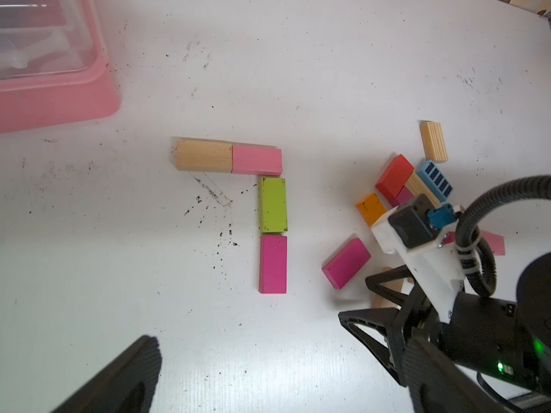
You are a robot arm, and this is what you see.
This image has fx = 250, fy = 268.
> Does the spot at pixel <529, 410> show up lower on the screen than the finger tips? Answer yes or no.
Yes.
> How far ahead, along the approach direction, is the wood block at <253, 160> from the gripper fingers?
Estimated 22.5 cm.
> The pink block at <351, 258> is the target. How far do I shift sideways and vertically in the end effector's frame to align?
In the end effector's frame, pointing the fingers straight at the pink block at <351, 258> calls for a shift of 8.5 cm to the right and 11.0 cm down.
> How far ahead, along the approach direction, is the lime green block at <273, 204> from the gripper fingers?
Estimated 20.1 cm.
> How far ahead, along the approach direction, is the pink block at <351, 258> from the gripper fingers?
Estimated 19.4 cm.
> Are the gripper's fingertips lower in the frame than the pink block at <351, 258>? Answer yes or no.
Yes.
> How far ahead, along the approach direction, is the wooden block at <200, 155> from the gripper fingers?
Estimated 21.1 cm.
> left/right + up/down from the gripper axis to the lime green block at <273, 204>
Move the gripper 1.2 cm to the left and 4.3 cm down.
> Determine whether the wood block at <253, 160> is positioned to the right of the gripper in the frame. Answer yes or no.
no
